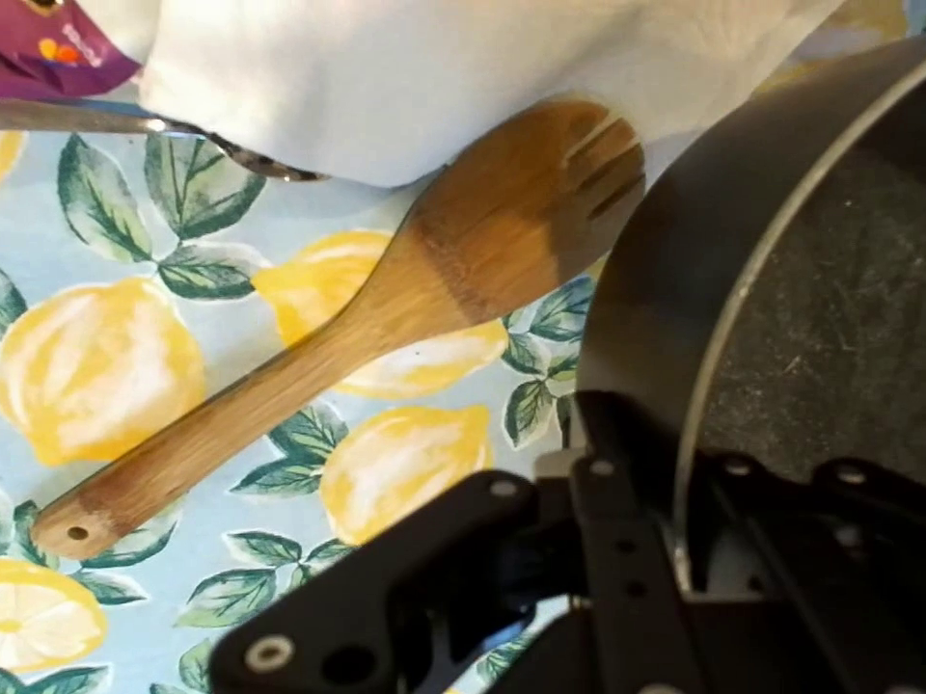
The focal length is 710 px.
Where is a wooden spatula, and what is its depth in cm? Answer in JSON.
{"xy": [335, 338], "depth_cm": 25.6}
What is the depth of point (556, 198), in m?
0.242
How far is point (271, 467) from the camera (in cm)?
29.1
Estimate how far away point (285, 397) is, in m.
0.264
